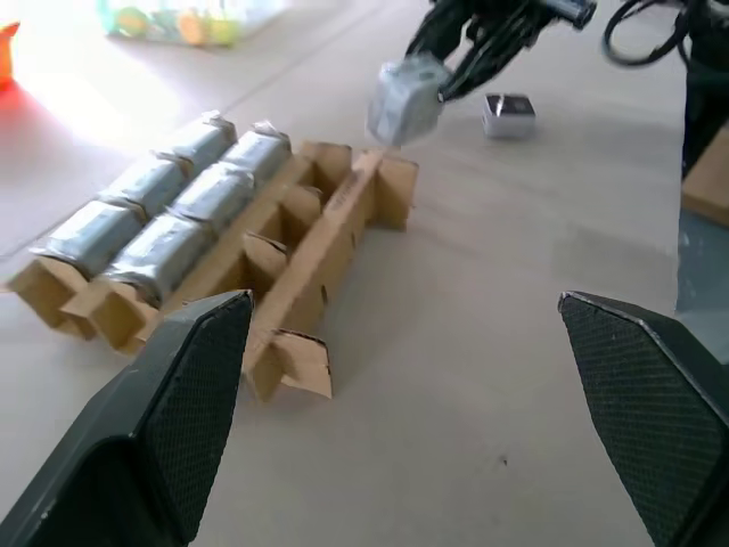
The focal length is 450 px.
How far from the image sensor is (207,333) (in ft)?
0.252

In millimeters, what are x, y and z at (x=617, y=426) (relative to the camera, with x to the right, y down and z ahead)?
(46, 27, 80)

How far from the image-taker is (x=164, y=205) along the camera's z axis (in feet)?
0.865

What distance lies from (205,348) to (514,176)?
323 mm

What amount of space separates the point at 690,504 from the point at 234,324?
0.265 ft

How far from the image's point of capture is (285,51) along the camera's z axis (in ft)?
1.663

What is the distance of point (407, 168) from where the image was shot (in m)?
0.276

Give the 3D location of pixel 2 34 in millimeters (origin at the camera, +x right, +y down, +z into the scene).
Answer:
(-329, -219, 400)

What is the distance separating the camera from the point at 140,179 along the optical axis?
10.17 inches

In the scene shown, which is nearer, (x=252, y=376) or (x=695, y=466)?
(x=695, y=466)

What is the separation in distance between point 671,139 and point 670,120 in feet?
0.118

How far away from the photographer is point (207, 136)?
0.969 feet

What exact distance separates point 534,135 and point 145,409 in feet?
1.324

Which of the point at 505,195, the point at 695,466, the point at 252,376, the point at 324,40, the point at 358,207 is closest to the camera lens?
the point at 695,466

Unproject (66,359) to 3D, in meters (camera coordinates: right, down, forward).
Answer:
(-0.153, 0.043, 0.226)

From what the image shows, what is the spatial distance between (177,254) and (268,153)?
0.097 m

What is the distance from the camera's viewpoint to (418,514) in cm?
17.1

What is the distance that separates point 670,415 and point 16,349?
0.280m

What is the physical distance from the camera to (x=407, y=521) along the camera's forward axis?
0.553ft

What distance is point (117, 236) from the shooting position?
235 millimetres

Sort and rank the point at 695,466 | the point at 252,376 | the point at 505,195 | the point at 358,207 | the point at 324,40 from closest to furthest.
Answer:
1. the point at 695,466
2. the point at 252,376
3. the point at 358,207
4. the point at 505,195
5. the point at 324,40

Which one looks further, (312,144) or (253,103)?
(253,103)

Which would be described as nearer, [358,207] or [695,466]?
[695,466]
